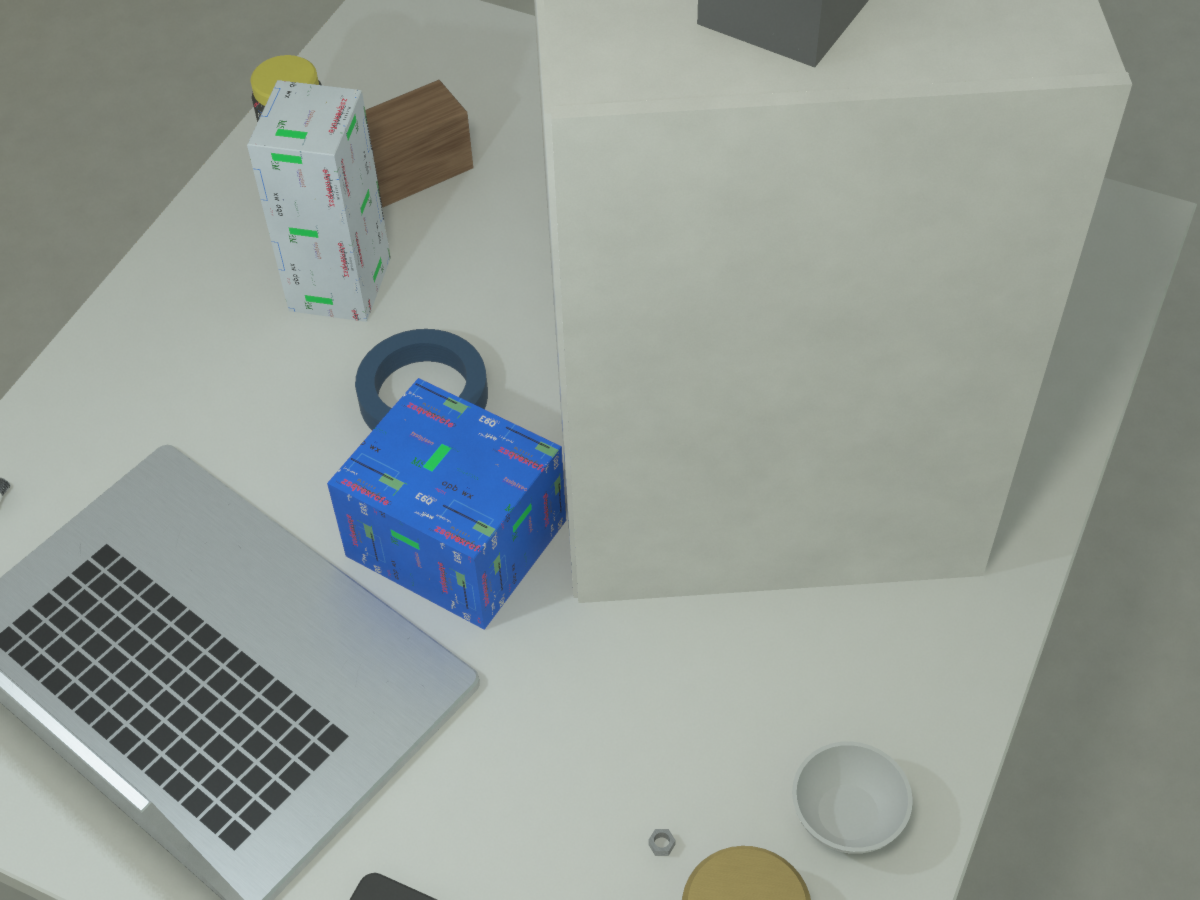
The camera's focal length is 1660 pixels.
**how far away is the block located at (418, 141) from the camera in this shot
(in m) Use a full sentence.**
From the viewpoint of this photo, the block located at (418, 141) is 1.49 m away.

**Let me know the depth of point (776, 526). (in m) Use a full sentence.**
The camera's distance to point (776, 526) comes out to 1.20 m.

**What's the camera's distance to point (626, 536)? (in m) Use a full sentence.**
From where the picture was taken, point (626, 536) is about 1.19 m away.

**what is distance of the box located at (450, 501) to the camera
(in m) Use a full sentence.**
The box located at (450, 501) lies at roughly 1.20 m from the camera.

